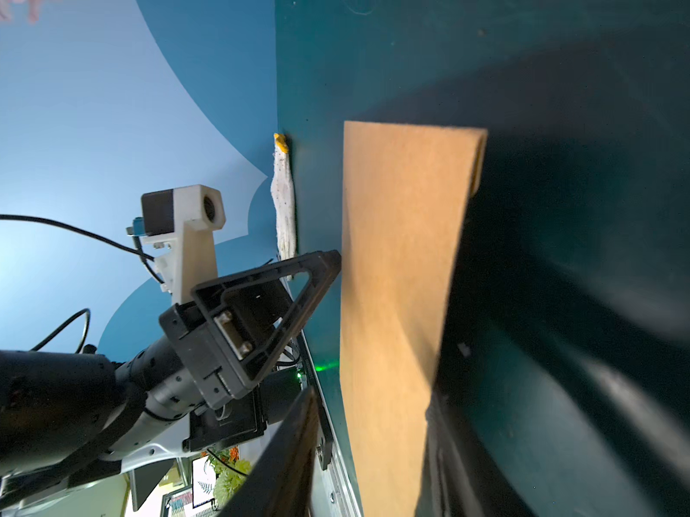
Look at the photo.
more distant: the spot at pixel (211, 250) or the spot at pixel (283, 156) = spot at pixel (283, 156)
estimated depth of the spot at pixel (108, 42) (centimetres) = 44.4
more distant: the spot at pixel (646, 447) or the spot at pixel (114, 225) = spot at pixel (114, 225)
